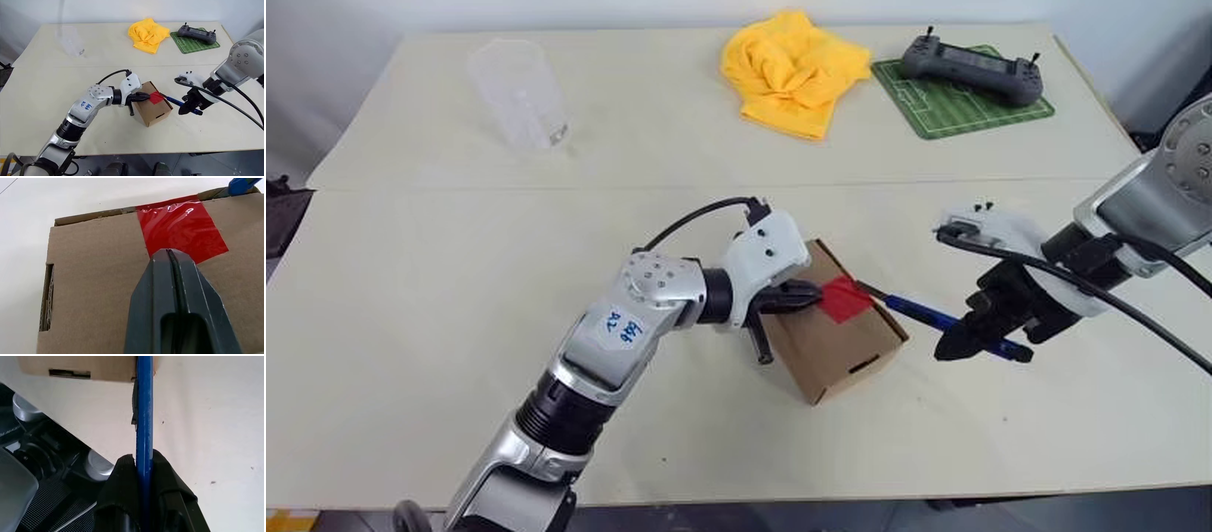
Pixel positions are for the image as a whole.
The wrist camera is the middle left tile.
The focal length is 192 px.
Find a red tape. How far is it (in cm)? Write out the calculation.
Location: (181, 228)
Opposite edges: (144, 240), (216, 227)
Span in the image = sqrt((216 - 144)**2 + (240 - 227)**2) = 73 px
Physical span ~ 4.7 cm
Distance = focal length * physical span / span in the image = 192 * 4.7 / 73 = 12.4 cm
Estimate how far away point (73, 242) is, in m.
0.12
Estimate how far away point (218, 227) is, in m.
0.12
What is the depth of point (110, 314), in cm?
9.1
